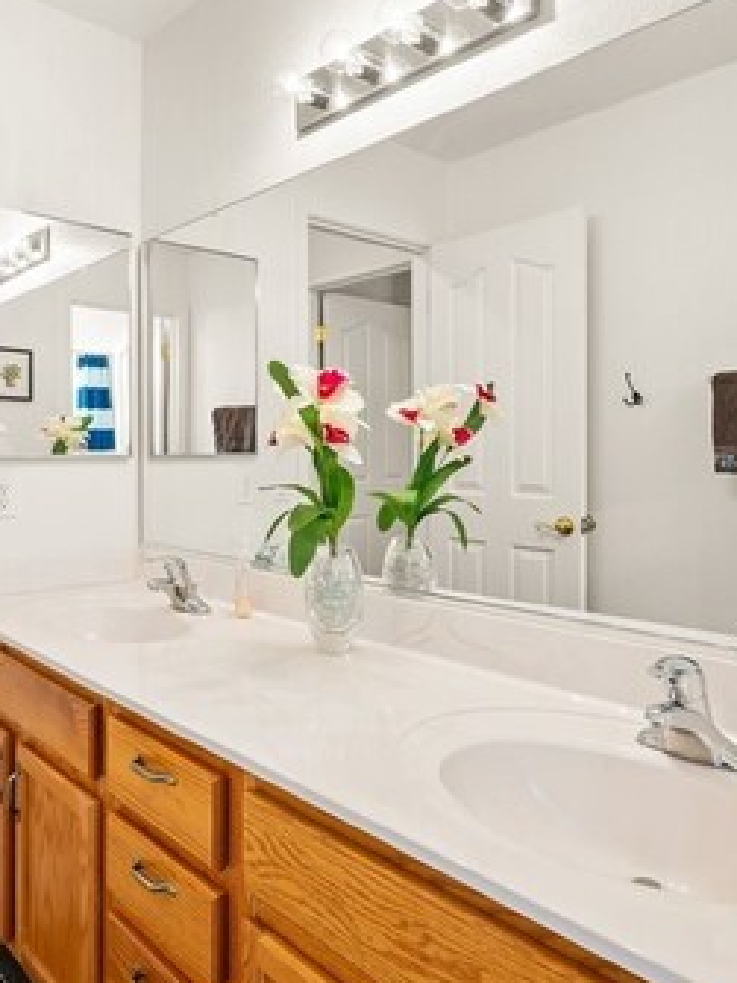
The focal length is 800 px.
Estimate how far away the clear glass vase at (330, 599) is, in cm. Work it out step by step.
Opposite edges: (331, 546), (337, 654)
Physical span ≈ 20.2 cm
Apparent span = √((337 - 331)² + (654 - 546)²) = 108 px
Distance = focal length × physical span / apparent span = 800 × 20.2 / 108 = 149.6 cm
